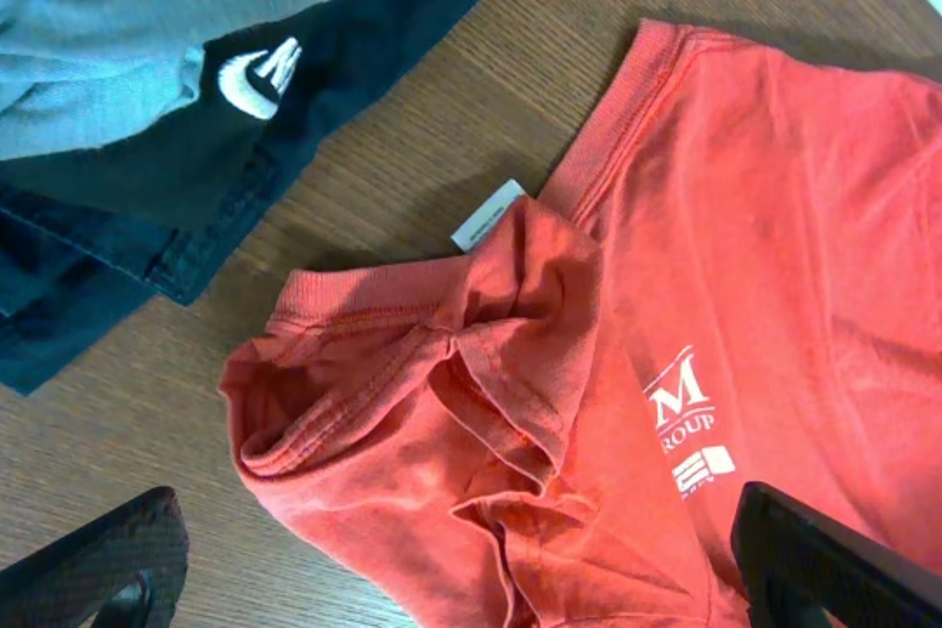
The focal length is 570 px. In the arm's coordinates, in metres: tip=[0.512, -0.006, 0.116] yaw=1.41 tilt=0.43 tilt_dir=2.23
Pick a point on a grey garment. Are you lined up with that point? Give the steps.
Grey garment: at (40, 77)
Going straight down, the gripper lands at: (371, 374)
Error right in the picture ≈ -0.072 m
Error up in the picture ≈ 0.077 m
Picture right, in the arm's axes = (cos(yaw), sin(yaw)) = (cos(1.41), sin(1.41)) = (0.160, 0.987)
Picture up, in the arm's axes = (-sin(yaw), cos(yaw)) = (-0.987, 0.160)
Move = error right × picture right + error up × picture up = -0.072 × (0.160, 0.987) + 0.077 × (-0.987, 0.160) = (-0.088, -0.059) m
New position = tip + move = (0.512, -0.006) + (-0.088, -0.059) = (0.424, -0.065) m
Distance to move = √((-0.088)² + (-0.059)²) = 0.106 m
Lined up (within 0.02 m)? 0.106 ≥ 0.02, so no
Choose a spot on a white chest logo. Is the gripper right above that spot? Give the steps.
White chest logo: at (246, 98)
Going straight down, the gripper lands at: (371, 374)
Error right in the picture ≈ -0.034 m
Error up in the picture ≈ 0.081 m
Picture right, in the arm's axes = (cos(yaw), sin(yaw)) = (cos(1.41), sin(1.41)) = (0.160, 0.987)
Picture up, in the arm's axes = (-sin(yaw), cos(yaw)) = (-0.987, 0.160)
Move = error right × picture right + error up × picture up = -0.034 × (0.160, 0.987) + 0.081 × (-0.987, 0.160) = (-0.085, -0.021) m
New position = tip + move = (0.512, -0.006) + (-0.085, -0.021) = (0.427, -0.027) m
Distance to move = √((-0.085)² + (-0.021)²) = 0.088 m
Lined up (within 0.02 m)? 0.088 ≥ 0.02, so no
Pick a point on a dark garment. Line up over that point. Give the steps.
Dark garment: at (34, 267)
Going straight down, the gripper lands at: (371, 374)
Error right in the picture ≈ -0.093 m
Error up in the picture ≈ 0.036 m
Picture right, in the arm's axes = (cos(yaw), sin(yaw)) = (cos(1.41), sin(1.41)) = (0.160, 0.987)
Picture up, in the arm's axes = (-sin(yaw), cos(yaw)) = (-0.987, 0.160)
Move = error right × picture right + error up × picture up = -0.093 × (0.160, 0.987) + 0.036 × (-0.987, 0.160) = (-0.050, -0.086) m
New position = tip + move = (0.512, -0.006) + (-0.050, -0.086) = (0.462, -0.092) m
Distance to move = √((-0.050)² + (-0.086)²) = 0.099 m
Lined up to begin with (within 0.02 m)? 0.099 ≥ 0.02, so no
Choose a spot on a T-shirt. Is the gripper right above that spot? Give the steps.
T-shirt: at (719, 321)
Going straight down, the gripper lands at: (371, 374)
Error right in the picture ≈ 0.160 m
Error up in the picture ≈ 0.009 m
Picture right, in the arm's axes = (cos(yaw), sin(yaw)) = (cos(1.41), sin(1.41)) = (0.160, 0.987)
Picture up, in the arm's axes = (-sin(yaw), cos(yaw)) = (-0.987, 0.160)
Move = error right × picture right + error up × picture up = 0.160 × (0.160, 0.987) + 0.009 × (-0.987, 0.160) = (0.017, 0.159) m
New position = tip + move = (0.512, -0.006) + (0.017, 0.159) = (0.529, 0.153) m
Distance to move = √(0.017² + 0.159²) = 0.160 m
Lined up (within 0.02 m)? 0.160 ≥ 0.02, so no
